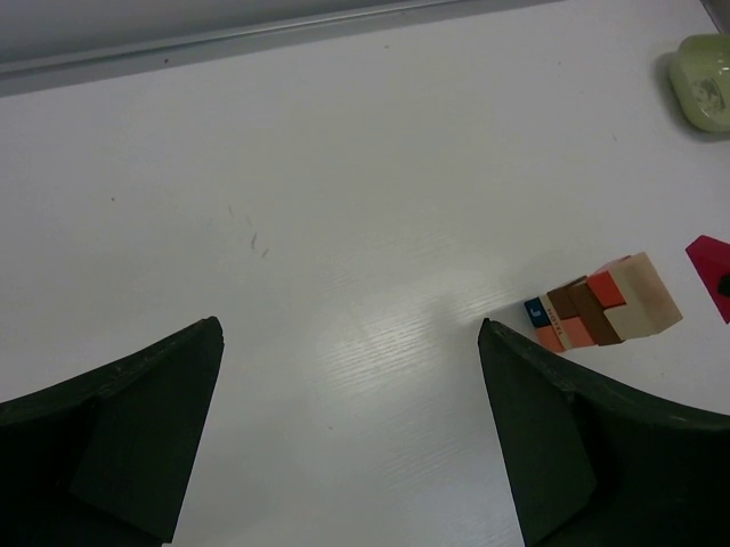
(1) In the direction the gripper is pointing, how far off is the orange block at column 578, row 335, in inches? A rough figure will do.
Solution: 6 inches.
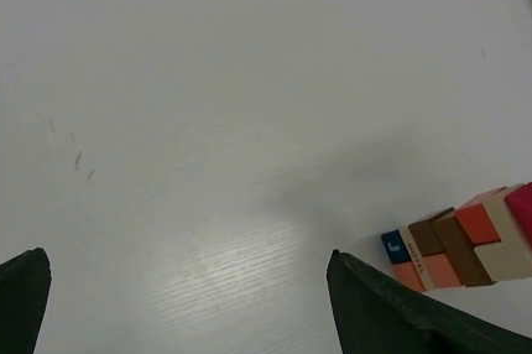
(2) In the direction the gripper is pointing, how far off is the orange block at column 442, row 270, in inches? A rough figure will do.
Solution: 5 inches.
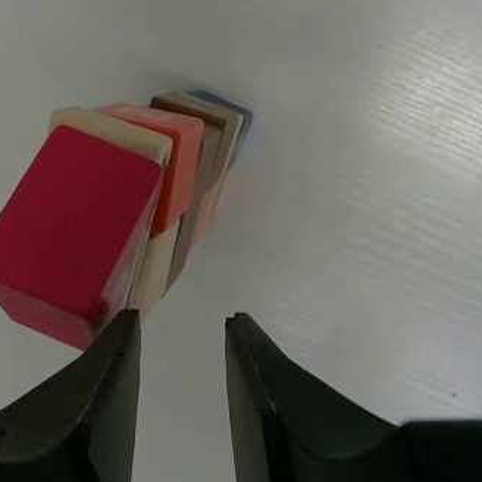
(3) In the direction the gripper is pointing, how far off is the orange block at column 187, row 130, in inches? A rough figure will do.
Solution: 2 inches.
